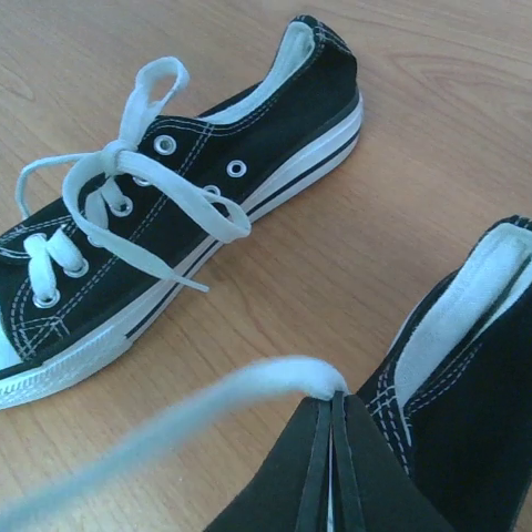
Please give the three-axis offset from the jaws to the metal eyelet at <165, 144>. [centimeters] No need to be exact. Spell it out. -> Eight centimetres to the left / four centimetres up / thirteen centimetres forward.
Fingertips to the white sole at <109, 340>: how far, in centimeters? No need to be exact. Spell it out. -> Fourteen centimetres.
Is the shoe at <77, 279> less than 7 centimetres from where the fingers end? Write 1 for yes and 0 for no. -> 0
